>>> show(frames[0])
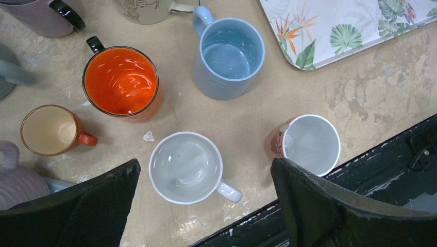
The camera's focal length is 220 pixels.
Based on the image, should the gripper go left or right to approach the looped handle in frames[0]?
Left
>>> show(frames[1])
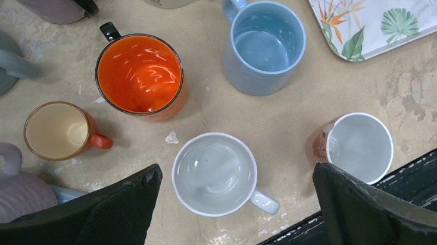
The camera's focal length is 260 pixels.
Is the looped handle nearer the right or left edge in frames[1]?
Left
